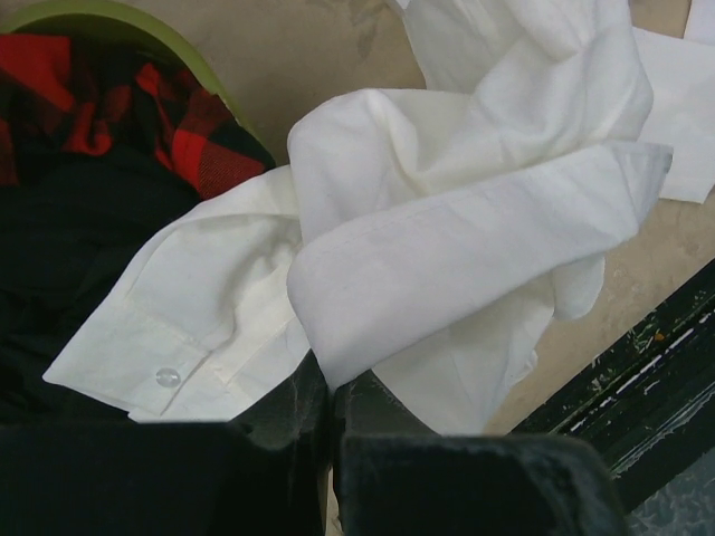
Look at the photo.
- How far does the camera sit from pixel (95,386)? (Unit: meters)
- Depth: 0.208 m.
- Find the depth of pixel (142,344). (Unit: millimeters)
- Its depth is about 203 mm.
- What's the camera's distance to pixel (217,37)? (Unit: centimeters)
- It's 37.9 cm away.
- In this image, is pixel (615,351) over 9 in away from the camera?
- Yes.
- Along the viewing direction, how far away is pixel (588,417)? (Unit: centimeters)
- The depth is 43.5 cm.
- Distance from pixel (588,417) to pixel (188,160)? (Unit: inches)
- Looks like 17.2 in.
